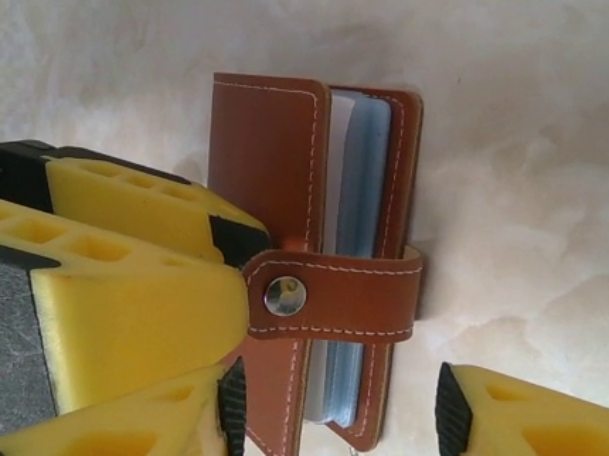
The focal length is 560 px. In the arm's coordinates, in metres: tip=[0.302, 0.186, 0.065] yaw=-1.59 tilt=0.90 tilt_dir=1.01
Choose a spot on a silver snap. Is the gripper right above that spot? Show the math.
Silver snap: pixel (285, 295)
Going straight down, the gripper lands at: (510, 326)
Offset right in the picture ≈ -0.035 m
Offset up in the picture ≈ 0.007 m
Picture right, in the arm's axes = (cos(yaw), sin(yaw)) = (cos(-1.59), sin(-1.59)) = (-0.019, -1.000)
Picture up, in the arm's axes = (-sin(yaw), cos(yaw)) = (1.000, -0.019)
Move = offset right × picture right + offset up × picture up = -0.035 × (-0.019, -1.000) + 0.007 × (1.000, -0.019) = (0.008, 0.035) m
Goal = tip + move = (0.302, 0.186) + (0.008, 0.035) = (0.310, 0.221) m
Distance to move = √(0.008² + 0.035²) = 0.036 m
Lined up (within 0.02 m)? 0.036 ≥ 0.02, so no
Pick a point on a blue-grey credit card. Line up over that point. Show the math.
Blue-grey credit card: pixel (370, 122)
Going straight down, the gripper lands at: (510, 326)
Offset right in the picture ≈ -0.031 m
Offset up in the picture ≈ 0.048 m
Picture right, in the arm's axes = (cos(yaw), sin(yaw)) = (cos(-1.59), sin(-1.59)) = (-0.019, -1.000)
Picture up, in the arm's axes = (-sin(yaw), cos(yaw)) = (1.000, -0.019)
Move = offset right × picture right + offset up × picture up = -0.031 × (-0.019, -1.000) + 0.048 × (1.000, -0.019) = (0.049, 0.030) m
Goal = tip + move = (0.302, 0.186) + (0.049, 0.030) = (0.351, 0.216) m
Distance to move = √(0.049² + 0.030²) = 0.057 m
Lined up already (within 0.02 m)? 0.057 ≥ 0.02, so no
